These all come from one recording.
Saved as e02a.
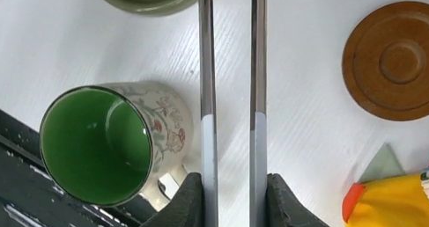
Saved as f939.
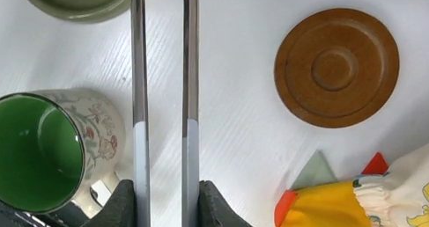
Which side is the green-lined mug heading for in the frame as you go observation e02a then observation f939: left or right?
left
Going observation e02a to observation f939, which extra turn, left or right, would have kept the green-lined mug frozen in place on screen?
left
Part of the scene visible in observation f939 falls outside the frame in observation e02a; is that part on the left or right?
right
